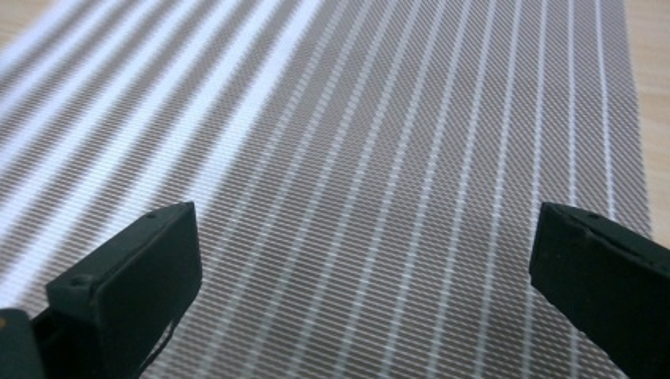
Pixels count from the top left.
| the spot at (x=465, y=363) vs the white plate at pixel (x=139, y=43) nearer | not in frame |
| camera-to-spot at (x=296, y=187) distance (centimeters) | 13.1 |
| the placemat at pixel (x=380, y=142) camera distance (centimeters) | 13.9 |
